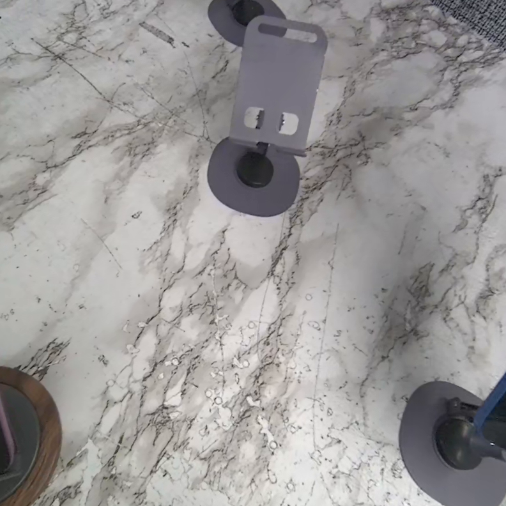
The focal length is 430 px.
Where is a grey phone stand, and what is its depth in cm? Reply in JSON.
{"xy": [254, 168], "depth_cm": 37.0}
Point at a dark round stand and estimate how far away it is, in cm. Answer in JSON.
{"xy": [467, 480], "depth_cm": 29.8}
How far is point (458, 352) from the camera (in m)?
0.335
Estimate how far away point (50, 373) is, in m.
0.293
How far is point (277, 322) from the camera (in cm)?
32.5
